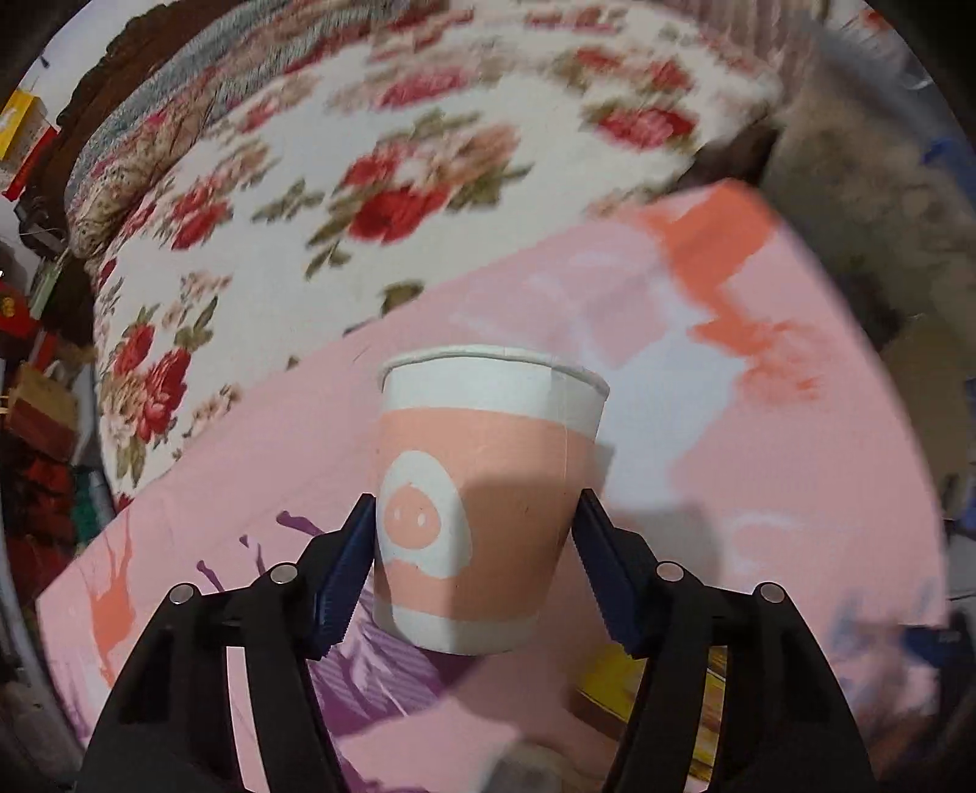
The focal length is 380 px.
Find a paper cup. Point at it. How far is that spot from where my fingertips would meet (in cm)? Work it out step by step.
Where the fingertips would meet: pixel (478, 507), depth ~ 13.1 cm
Paper cup: pixel (482, 507), depth ~ 9.3 cm
Forward = object depth - fingertip depth = 9.3 - 13.1 = -3.8 cm
Right of the fingertips ~ 0.1 cm
Down from the fingertips ~ -1.0 cm
Total distance = sqrt(forward**2 + right**2 + down**2) = sqrt((-3.8)**2 + 0.1**2 + (-1.0)**2) = 3.9 cm
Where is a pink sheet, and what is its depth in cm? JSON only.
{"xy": [763, 488], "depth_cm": 15.8}
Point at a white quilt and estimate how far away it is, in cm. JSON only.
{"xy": [366, 183], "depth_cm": 35.5}
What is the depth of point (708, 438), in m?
0.172
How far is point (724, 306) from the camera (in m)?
0.193
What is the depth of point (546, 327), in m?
0.204
